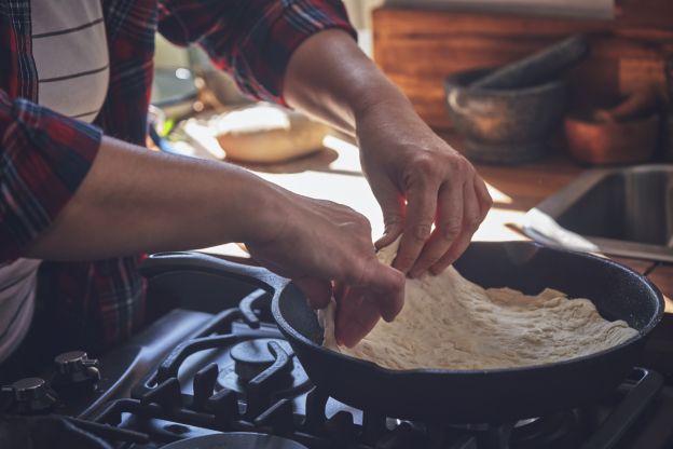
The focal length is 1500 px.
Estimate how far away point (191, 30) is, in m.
1.50
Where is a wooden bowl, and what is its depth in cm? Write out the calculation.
Position in the image: (612, 139)
Edges: (566, 139), (656, 140)
Size in the image = √((656 - 566)² + (140 - 139)²) = 90 px
Physical size ≈ 10.1 cm
Distance = focal length × physical size / size in the image = 1500 × 10.1 / 90 = 168.3 cm
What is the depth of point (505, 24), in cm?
180.9
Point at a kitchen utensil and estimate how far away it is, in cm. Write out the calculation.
Position in the image: (469, 384)
Edges: (146, 272), (646, 337)
Size in the image = √((646 - 146)² + (337 - 272)²) = 504 px
Physical size ≈ 37.7 cm
Distance = focal length × physical size / size in the image = 1500 × 37.7 / 504 = 112.2 cm
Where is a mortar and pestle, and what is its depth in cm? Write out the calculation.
Position in the image: (512, 104)
Edges: (465, 139), (588, 48)
Size in the image = √((588 - 465)² + (139 - 48)²) = 153 px
Physical size ≈ 17.7 cm
Distance = focal length × physical size / size in the image = 1500 × 17.7 / 153 = 173.5 cm
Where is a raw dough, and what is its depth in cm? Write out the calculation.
Position in the image: (480, 326)
Edges: (323, 324), (635, 330)
Size in the image = √((635 - 323)² + (330 - 324)²) = 312 px
Physical size ≈ 26.2 cm
Distance = focal length × physical size / size in the image = 1500 × 26.2 / 312 = 126.0 cm
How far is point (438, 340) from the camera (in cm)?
124.8
